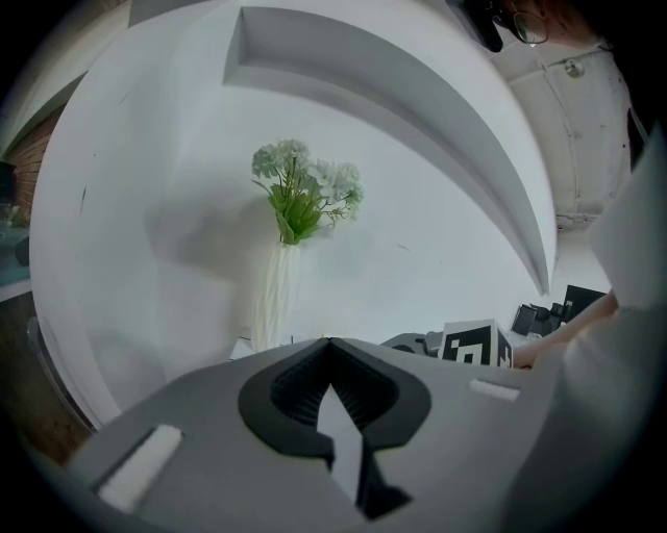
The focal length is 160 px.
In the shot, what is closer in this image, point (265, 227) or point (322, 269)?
point (265, 227)

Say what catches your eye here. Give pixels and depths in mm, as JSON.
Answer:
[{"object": "vase", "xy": [274, 294], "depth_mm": 239}]

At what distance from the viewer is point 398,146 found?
35.2cm

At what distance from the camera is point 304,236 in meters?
0.262

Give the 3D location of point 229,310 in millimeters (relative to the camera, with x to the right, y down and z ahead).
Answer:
(-226, 103, 304)

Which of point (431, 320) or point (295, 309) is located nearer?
point (295, 309)

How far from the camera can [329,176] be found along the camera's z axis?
186 mm

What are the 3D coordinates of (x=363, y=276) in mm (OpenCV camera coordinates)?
(75, 30, 378)

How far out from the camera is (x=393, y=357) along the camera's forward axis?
72 mm

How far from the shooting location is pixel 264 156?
0.154 m

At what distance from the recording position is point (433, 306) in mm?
470

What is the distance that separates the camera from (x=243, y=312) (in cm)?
31.1

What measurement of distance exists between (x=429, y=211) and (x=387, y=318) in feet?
1.101

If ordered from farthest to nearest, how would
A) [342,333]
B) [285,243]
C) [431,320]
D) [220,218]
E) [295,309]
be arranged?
[431,320], [342,333], [295,309], [220,218], [285,243]

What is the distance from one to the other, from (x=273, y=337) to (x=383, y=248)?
314 millimetres

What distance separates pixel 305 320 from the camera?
355 mm

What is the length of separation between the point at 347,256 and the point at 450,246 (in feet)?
1.237

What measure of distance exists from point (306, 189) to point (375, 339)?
419mm
